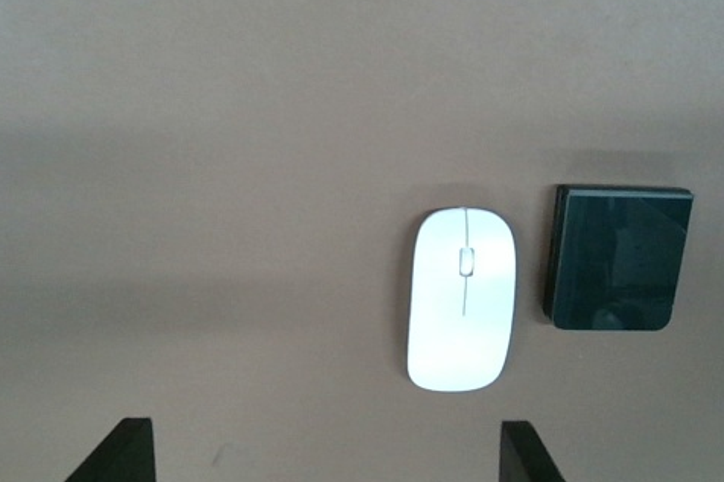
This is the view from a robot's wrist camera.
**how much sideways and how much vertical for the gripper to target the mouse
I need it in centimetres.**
6.5 cm right, 3.2 cm up

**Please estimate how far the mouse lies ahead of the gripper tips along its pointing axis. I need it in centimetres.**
Approx. 15.6 cm

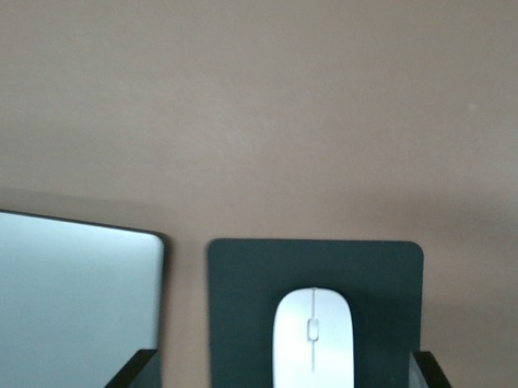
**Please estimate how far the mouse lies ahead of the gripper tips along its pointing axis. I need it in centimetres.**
Approx. 13.9 cm

